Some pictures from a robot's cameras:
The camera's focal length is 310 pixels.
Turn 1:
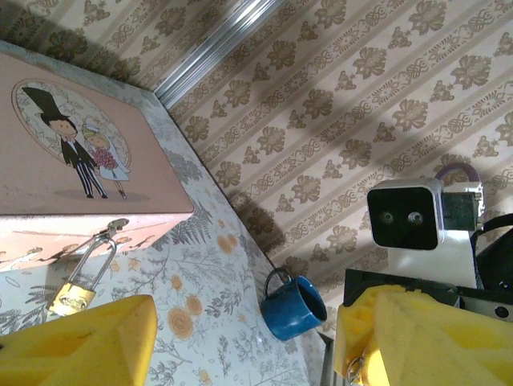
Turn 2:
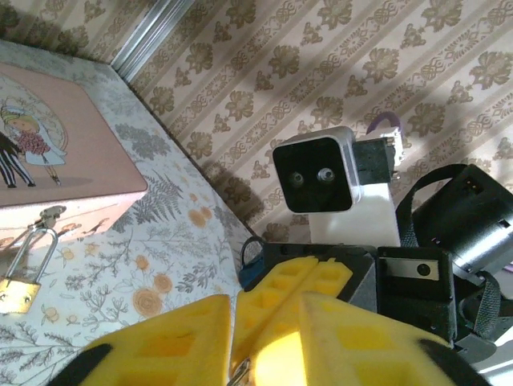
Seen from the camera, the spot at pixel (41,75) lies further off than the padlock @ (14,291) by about 96 millimeters.
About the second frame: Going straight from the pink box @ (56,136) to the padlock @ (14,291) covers 148 millimeters.
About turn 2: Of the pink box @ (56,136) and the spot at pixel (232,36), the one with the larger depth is the spot at pixel (232,36).
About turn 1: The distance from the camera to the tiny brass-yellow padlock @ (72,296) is 269 millimeters.
